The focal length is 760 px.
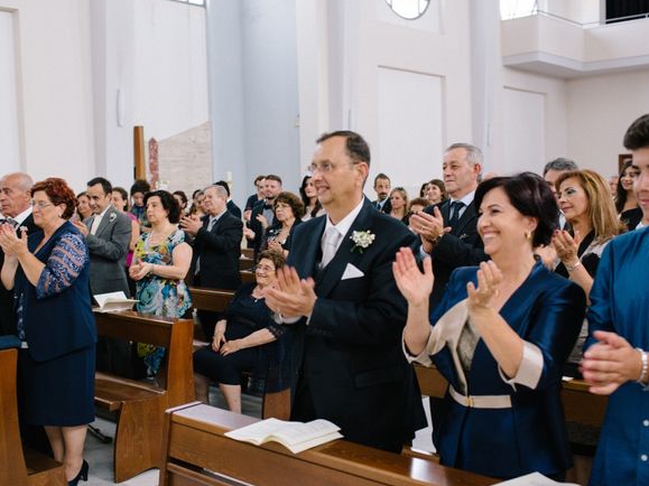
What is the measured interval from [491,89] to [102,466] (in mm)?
12740

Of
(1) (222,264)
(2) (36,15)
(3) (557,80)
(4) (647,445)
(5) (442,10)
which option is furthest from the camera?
(3) (557,80)

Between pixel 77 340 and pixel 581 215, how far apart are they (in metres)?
2.46

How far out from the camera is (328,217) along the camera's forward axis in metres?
2.67

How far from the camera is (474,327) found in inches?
82.2

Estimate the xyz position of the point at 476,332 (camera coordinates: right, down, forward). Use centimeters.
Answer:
(42, 24, 209)

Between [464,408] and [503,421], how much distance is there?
116mm

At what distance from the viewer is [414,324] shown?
6.95 ft

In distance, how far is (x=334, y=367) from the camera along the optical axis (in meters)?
2.48

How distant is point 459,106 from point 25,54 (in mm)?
8454

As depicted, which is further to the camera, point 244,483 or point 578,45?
point 578,45

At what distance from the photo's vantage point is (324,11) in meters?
12.5

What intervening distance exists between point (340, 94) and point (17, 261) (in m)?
9.07

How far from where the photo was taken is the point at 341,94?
1247cm

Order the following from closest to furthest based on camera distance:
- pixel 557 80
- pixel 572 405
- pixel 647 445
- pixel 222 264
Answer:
pixel 647 445 → pixel 572 405 → pixel 222 264 → pixel 557 80

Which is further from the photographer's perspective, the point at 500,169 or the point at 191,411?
the point at 500,169

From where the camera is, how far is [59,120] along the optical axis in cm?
988

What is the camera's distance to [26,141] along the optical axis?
959 centimetres

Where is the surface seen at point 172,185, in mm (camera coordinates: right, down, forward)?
(-2679, -1014, 13353)

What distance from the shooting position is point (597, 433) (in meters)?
2.82

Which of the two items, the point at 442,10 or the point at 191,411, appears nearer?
the point at 191,411

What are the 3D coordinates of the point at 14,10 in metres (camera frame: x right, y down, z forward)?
(-3.91, -2.93, 9.58)

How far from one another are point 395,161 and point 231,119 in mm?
3262
